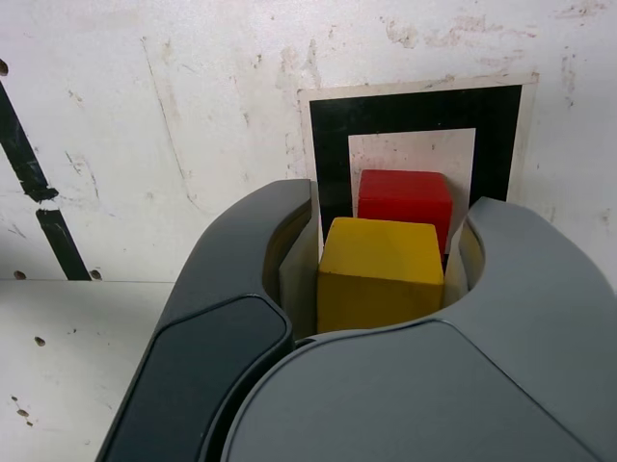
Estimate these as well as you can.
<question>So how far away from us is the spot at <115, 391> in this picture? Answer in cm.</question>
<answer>32.5 centimeters from the camera.</answer>
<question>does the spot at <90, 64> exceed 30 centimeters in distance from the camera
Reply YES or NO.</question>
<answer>NO</answer>
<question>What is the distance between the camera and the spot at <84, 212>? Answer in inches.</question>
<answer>Roughly 9.4 inches from the viewpoint.</answer>
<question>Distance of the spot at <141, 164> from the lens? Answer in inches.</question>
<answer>Estimated at 8.5 inches.</answer>
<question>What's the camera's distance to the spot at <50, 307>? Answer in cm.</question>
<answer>Its depth is about 28.7 centimeters.</answer>
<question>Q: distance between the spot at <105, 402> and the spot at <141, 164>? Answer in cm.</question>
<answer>Somewhere around 24.4 centimeters.</answer>
